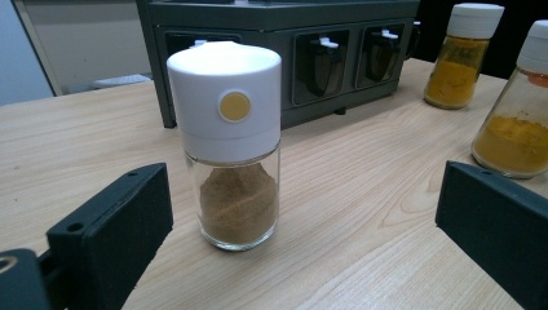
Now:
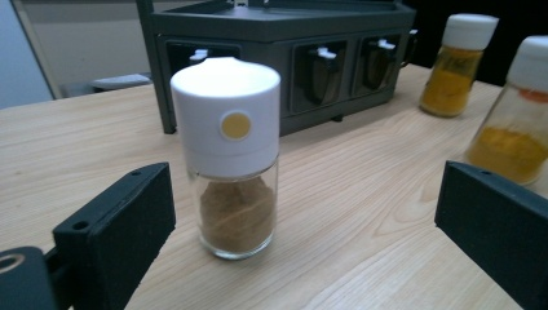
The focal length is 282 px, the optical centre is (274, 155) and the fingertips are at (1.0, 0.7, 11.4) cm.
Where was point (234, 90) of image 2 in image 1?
[233, 69]
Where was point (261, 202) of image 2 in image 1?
[263, 191]
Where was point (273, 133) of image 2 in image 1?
[274, 116]
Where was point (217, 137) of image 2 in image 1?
[216, 119]
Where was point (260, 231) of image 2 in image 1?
[262, 222]
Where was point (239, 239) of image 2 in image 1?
[241, 229]
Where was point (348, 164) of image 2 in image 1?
[352, 156]
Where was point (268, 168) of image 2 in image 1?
[269, 153]
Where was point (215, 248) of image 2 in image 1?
[216, 240]
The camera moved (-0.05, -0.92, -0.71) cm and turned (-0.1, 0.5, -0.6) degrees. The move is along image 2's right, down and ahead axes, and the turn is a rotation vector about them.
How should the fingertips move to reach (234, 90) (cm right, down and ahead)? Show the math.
Match in image 1: (233, 69)
Lens distortion: small
Corrected for the turn = (233, 69) rotated by (0.1, -0.5, 0.6) degrees = (231, 68)
Disparity in y = 68 - 90 = -22 px
Pixels from centre = 68 - 155 = -87 px
Depth = (focal length * move down - pixels from centre * move ahead) / disparity = (282 * (-0.92) - (-87) * (-0.71)) / (-22) = (-259.44 - 61.77) / (-22) = -321.21 / (-22) = 14.6 cm
Right of the camera = (x - centre x) * depth / focal length = (234 - 274) * 14.6 / 282 = -2.1 cm
Down from the camera = (y - centre y) * depth / focal length = (90 - 155) * 14.6 / 282 = -3.4 cm
From the fingertips = (right, down, depth) - fingertips = (-2.1, -3.4, 14.6) - (1.0, 0.7, 11.4) = (-3.1, -4.1, 3.2) cm
Between the fingers? no
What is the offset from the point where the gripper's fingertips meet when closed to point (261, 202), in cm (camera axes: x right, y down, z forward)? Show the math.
Match in image 1: (263, 191)
Lens distortion: small
Corrected for the turn = (263, 191) rotated by (0.1, -0.5, 0.6) degrees = (260, 190)
Disparity in y = 190 - 202 = -12 px
Pixels from centre = 190 - 155 = 35 px
Depth = (focal length * move down - pixels from centre * move ahead) / disparity = (282 * (-0.92) - 35 * (-0.71)) / (-12) = (-259.44 - (-24.85)) / (-12) = -234.59 / (-12) = 19.5 cm
Right of the camera = (x - centre x) * depth / focal length = (261 - 274) * 19.5 / 282 = -0.9 cm
Down from the camera = (y - centre y) * depth / focal length = (202 - 155) * 19.5 / 282 = 3.2 cm
From the fingertips = (right, down, depth) - fingertips = (-0.9, 3.2, 19.5) - (1.0, 0.7, 11.4) = (-1.9, 2.5, 8.1) cm
Between the fingers? no
